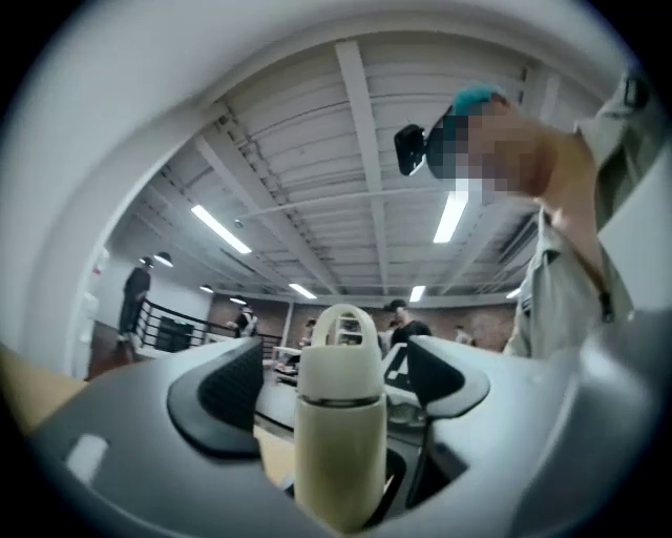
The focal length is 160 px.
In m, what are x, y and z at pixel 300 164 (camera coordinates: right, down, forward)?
(-0.411, -1.144, 1.671)

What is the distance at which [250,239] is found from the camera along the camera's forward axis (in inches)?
127.84

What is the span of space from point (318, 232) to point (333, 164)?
1.328m

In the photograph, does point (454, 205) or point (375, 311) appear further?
point (375, 311)

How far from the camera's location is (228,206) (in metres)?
2.370

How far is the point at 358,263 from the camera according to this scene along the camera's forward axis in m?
3.579

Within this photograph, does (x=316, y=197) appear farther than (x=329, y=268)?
No

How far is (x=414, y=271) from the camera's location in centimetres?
356.2

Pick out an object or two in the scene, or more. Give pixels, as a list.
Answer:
- lid (338,356)

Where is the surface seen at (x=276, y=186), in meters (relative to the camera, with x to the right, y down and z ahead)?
(-0.809, -1.027, 1.975)

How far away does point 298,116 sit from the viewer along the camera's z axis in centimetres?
118.2

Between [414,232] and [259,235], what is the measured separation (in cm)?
295.9

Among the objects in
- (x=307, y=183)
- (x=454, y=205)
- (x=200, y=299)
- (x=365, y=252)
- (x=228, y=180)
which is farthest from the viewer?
(x=200, y=299)

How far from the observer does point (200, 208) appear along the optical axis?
1.632 metres

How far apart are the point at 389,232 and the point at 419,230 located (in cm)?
50.2

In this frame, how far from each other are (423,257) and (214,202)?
4139 millimetres

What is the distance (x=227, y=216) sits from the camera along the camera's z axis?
262.0cm

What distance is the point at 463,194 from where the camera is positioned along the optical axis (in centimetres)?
106.3
